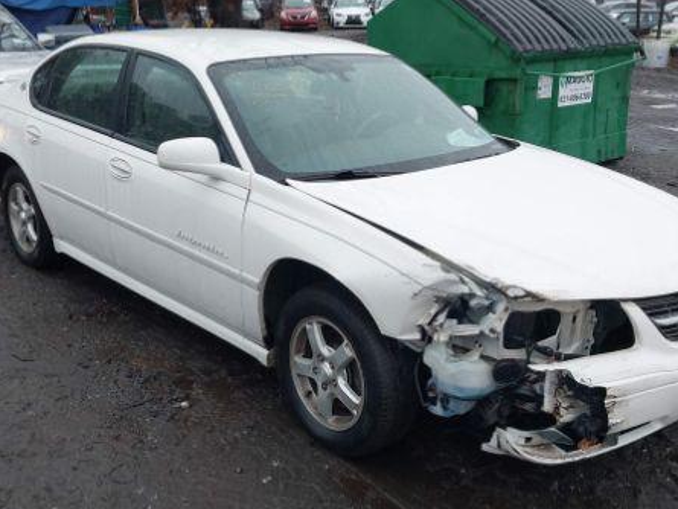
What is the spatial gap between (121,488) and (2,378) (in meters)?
1.20

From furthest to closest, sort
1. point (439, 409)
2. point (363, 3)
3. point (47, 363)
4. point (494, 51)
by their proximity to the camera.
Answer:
point (363, 3), point (494, 51), point (47, 363), point (439, 409)

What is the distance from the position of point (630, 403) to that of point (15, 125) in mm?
4081

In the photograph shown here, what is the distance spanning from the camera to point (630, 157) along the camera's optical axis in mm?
9541

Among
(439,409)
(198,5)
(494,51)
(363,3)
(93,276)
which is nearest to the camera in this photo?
(439,409)

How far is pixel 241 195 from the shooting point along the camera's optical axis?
359 centimetres

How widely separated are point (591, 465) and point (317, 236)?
1.46 meters

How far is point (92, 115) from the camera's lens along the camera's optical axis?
15.3ft

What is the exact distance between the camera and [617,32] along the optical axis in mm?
8312

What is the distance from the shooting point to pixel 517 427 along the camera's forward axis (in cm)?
302

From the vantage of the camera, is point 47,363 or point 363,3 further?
point 363,3

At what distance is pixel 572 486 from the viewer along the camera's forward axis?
328cm

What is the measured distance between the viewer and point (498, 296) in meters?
2.87

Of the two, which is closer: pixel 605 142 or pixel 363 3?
pixel 605 142

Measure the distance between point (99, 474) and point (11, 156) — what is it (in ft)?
8.85

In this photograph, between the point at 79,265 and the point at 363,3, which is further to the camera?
the point at 363,3

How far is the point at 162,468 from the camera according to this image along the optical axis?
3.38 metres

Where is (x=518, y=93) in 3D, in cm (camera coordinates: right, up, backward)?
(154, 137, -720)

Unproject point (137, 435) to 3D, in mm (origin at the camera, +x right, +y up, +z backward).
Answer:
(-869, -781, -3620)

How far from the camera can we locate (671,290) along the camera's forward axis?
299 centimetres

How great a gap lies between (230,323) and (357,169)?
90cm

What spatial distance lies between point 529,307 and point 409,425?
0.73 meters

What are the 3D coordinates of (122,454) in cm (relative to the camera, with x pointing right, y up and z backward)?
(-90, -83, -347)
